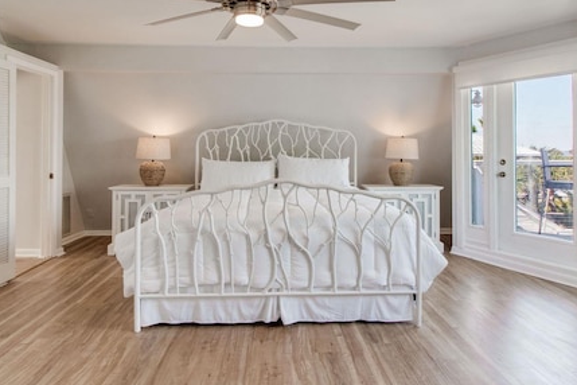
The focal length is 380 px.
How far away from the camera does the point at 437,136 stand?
4556 millimetres

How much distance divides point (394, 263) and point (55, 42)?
406cm

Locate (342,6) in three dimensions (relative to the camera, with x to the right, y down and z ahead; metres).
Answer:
(0.43, -1.49, 2.89)

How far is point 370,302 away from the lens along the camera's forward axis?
261 centimetres

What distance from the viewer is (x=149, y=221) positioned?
253cm

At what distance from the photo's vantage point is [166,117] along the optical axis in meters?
4.47

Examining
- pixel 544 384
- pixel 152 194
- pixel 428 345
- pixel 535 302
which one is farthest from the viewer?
pixel 152 194

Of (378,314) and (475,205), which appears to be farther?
(475,205)

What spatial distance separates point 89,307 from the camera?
294cm

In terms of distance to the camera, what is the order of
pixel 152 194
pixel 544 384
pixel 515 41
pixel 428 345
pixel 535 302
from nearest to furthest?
pixel 544 384
pixel 428 345
pixel 535 302
pixel 515 41
pixel 152 194

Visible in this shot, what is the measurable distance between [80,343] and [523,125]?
3991 millimetres

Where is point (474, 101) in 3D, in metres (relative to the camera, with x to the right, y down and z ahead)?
(2.00, -0.98, 3.95)

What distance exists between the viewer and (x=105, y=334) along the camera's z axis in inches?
99.0

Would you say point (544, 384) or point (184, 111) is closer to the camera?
point (544, 384)

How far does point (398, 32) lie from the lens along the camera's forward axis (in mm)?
3545

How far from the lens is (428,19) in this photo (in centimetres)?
315

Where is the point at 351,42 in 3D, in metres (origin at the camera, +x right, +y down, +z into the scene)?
(0.67, -1.59, 3.87)

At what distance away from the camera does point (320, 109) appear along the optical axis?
4.43 meters

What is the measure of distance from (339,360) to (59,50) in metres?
4.13

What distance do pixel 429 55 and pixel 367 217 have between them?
2455mm

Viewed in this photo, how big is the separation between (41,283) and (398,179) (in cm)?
366

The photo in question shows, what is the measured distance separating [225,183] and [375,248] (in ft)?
6.23

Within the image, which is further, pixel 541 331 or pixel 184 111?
pixel 184 111
